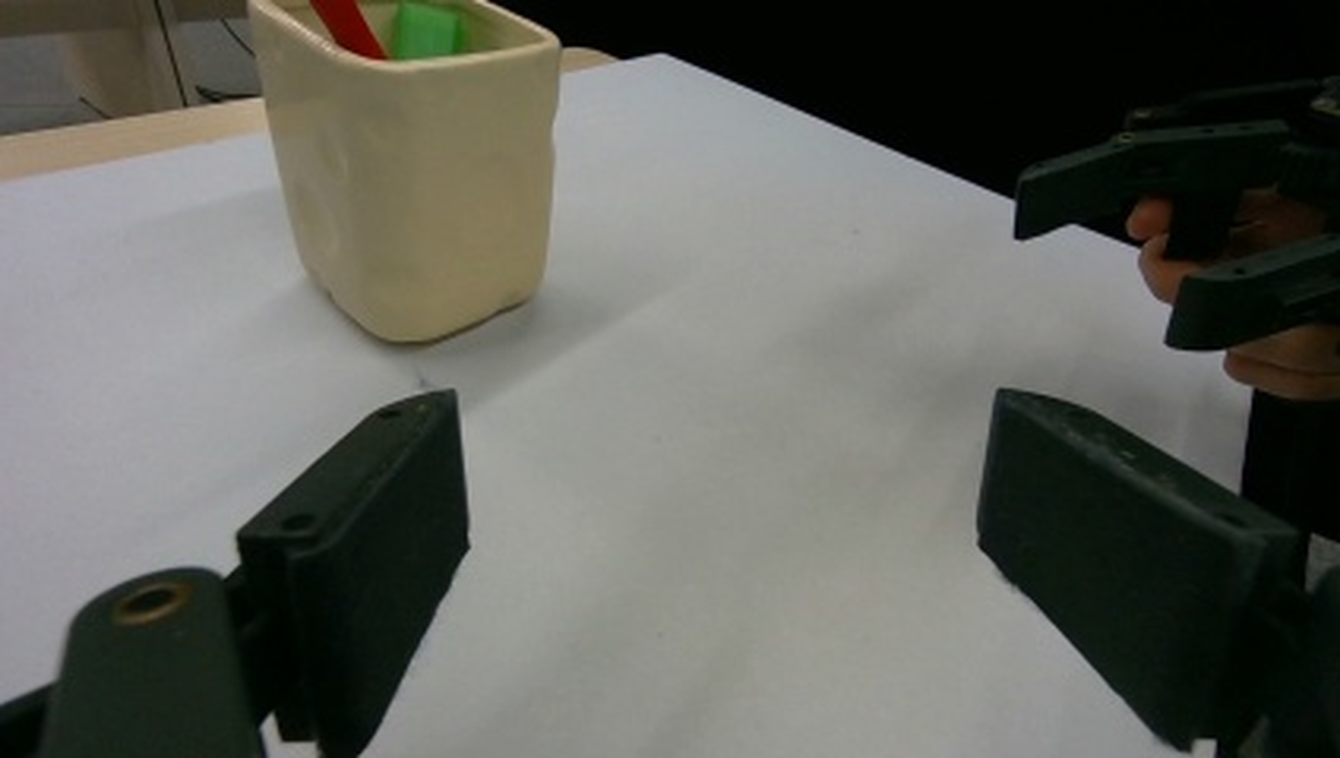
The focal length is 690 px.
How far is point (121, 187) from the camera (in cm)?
32.2
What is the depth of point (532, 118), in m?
0.241
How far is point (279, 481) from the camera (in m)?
0.216
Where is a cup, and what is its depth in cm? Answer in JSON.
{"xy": [412, 137], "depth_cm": 20.9}
